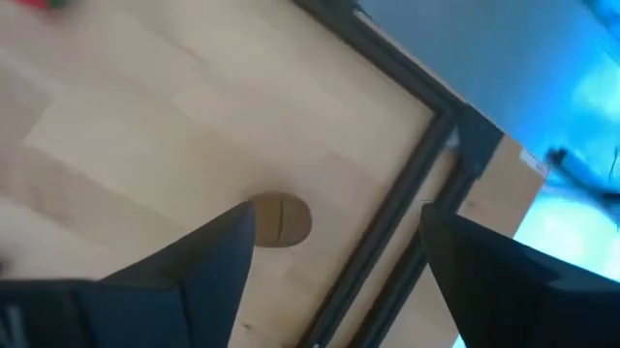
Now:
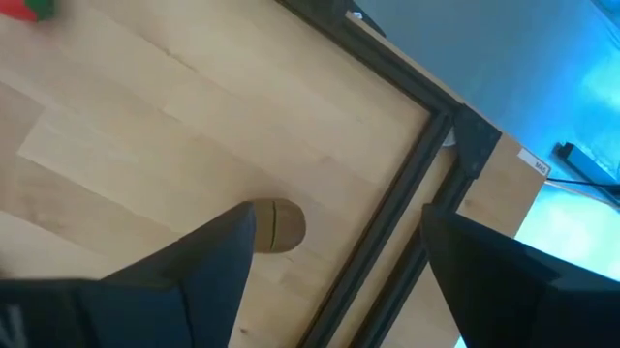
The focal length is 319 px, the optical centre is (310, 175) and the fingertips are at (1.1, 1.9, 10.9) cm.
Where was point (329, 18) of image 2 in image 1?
[339, 17]
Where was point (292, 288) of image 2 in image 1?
[295, 284]
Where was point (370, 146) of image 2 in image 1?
[376, 144]
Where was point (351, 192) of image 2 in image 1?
[356, 189]
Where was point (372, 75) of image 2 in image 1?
[379, 74]
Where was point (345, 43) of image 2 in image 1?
[353, 42]
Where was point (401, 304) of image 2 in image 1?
[401, 304]
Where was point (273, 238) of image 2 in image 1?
[280, 231]
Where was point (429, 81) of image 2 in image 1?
[435, 81]
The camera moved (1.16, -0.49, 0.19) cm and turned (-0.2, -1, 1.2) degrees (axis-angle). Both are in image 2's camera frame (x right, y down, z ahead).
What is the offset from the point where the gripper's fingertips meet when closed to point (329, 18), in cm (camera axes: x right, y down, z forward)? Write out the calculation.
Same point in image 1: (339, 17)
Lens distortion: small
Without the rotation = (339, 17) rotated by (0.2, 1, -1.2) degrees = (341, 15)
Parallax in x = 341 - 329 = 12 px
Pixels from centre = 341 - 310 = 31 px
Depth = (focal length × move right - pixels from centre × move ahead) / parallax = (319 × 1.16 - 31 × 0.19) / 12 = (370.04 - 5.89) / 12 = 364.15 / 12 = 30.3 cm
Right of the camera = (x - centre x) × depth / focal length = (329 - 310) × 30.3 / 319 = 1.8 cm
Down from the camera = (y - centre y) × depth / focal length = (18 - 175) × 30.3 / 319 = -14.9 cm
From the fingertips = (right, down, depth) - fingertips = (1.8, -14.9, 30.3) - (1.1, 1.9, 10.9) = (0.7, -16.8, 19.4) cm
Between the fingers? no
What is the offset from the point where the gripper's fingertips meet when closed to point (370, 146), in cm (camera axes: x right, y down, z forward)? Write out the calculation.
Same point in image 1: (376, 144)
Lens distortion: small
Without the rotation = (376, 144) rotated by (0.2, 1, -1.2) degrees = (381, 141)
Parallax in x = 381 - 370 = 11 px
Pixels from centre = 381 - 310 = 71 px
Depth = (focal length × move right - pixels from centre × move ahead) / parallax = (319 × 1.16 - 71 × 0.19) / 11 = (370.04 - 13.49) / 11 = 356.55 / 11 = 32.4 cm
Right of the camera = (x - centre x) × depth / focal length = (370 - 310) × 32.4 / 319 = 6.1 cm
Down from the camera = (y - centre y) × depth / focal length = (146 - 175) × 32.4 / 319 = -2.9 cm
From the fingertips = (right, down, depth) - fingertips = (6.1, -2.9, 32.4) - (1.1, 1.9, 10.9) = (5.0, -4.8, 21.5) cm
Between the fingers? no
